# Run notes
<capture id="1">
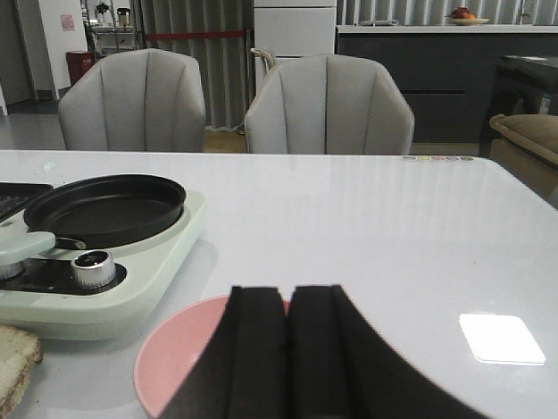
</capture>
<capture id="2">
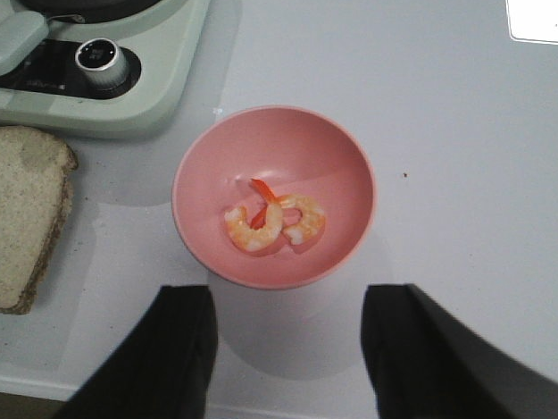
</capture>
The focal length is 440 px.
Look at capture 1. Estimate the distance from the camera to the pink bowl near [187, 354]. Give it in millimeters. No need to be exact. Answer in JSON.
{"answer_mm": 328}

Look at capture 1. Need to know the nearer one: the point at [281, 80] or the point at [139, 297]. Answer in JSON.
{"answer": "point at [139, 297]"}

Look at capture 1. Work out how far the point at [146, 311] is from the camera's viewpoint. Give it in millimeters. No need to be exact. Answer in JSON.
{"answer_mm": 373}

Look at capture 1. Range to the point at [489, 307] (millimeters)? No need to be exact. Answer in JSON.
{"answer_mm": 432}

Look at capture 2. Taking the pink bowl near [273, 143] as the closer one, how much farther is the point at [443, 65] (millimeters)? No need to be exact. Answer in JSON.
{"answer_mm": 70}

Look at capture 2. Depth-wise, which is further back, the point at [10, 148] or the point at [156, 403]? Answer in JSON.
{"answer": "point at [10, 148]"}

